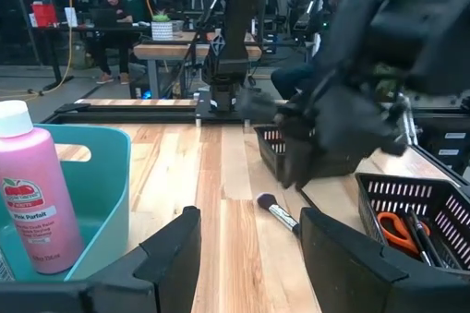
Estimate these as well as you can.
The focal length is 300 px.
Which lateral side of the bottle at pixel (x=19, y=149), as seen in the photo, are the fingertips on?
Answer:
right
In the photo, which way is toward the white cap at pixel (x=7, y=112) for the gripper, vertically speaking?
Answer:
up
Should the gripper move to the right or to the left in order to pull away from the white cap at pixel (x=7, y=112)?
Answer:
right
